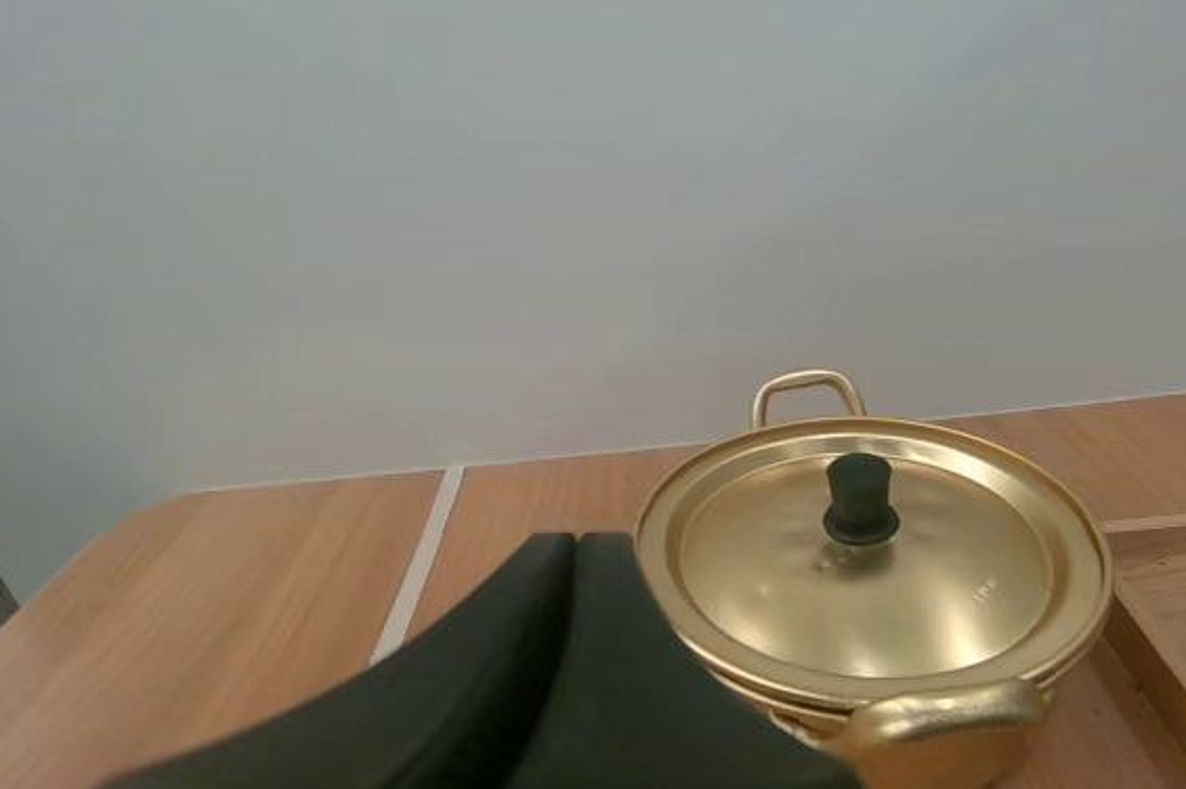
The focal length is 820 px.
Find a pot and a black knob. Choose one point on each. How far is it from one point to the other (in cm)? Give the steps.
Pot: pixel (893, 584), depth ≈ 27.7 cm
Black knob: pixel (859, 517), depth ≈ 29.5 cm
Difference across the image ≈ 2.1 cm
Depth difference = 29.5 − 27.7 = 1.8 cm
Distance = √(difference across the image² + depth difference²) = √(2.1² + 1.8²) = 2.8 cm
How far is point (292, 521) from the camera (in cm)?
49.1
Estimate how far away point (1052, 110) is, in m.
0.441
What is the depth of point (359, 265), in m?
0.475
